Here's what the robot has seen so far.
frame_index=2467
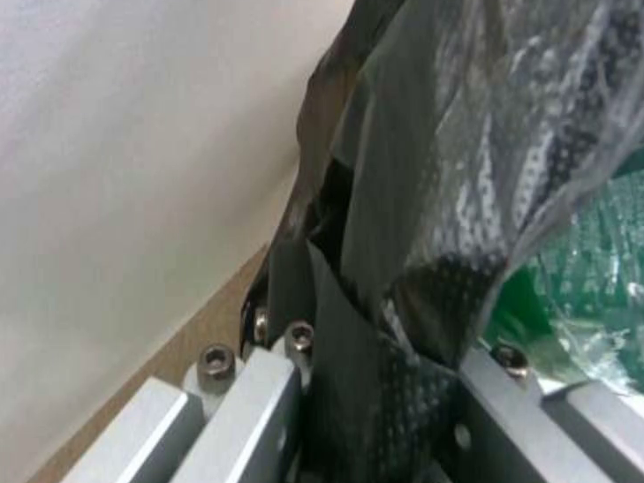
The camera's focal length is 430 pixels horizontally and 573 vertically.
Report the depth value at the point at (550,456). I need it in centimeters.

7.0 cm

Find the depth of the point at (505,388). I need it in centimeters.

8.2 cm

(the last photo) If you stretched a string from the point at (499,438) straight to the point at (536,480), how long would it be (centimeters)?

0.8 cm

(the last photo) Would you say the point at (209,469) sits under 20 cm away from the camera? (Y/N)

Y

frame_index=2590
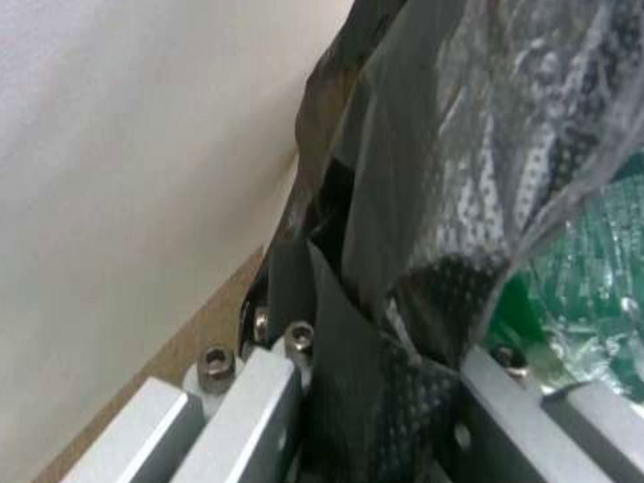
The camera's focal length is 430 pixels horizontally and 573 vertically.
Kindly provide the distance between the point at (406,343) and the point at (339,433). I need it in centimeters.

2.0 cm

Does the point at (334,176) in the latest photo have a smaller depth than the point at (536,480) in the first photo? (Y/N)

N

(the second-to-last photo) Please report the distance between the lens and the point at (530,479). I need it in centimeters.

6.9 cm

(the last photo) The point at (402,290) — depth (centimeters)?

7.6 cm

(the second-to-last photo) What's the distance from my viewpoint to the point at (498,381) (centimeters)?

8.4 cm

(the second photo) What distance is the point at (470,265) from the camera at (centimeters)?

7.2 cm

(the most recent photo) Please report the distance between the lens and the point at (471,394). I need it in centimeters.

8.0 cm

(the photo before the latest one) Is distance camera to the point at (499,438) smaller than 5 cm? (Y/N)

N

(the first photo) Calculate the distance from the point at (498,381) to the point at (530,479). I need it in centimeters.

1.7 cm

